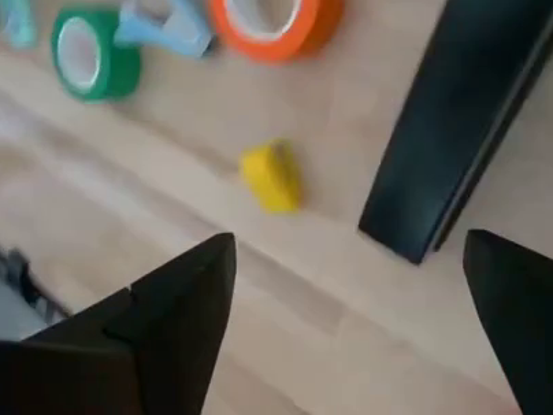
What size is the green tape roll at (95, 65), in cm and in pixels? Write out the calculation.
Real size ≈ 5.7 cm
Edge pixels: (96, 7), (96, 100)
Size in pixels = 100 - 7 = 93 px
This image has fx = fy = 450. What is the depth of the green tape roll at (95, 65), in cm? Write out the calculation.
Depth = focal length · real size / size in pixels = 450 · 5.7 / 93 = 27.6 cm
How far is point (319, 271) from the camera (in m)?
0.257
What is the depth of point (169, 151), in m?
0.298
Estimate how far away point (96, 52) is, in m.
0.272
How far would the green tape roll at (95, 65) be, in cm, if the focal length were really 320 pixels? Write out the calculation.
Depth = focal length · real size / size in pixels = 320 · 5.7 / 93 = 19.6 cm
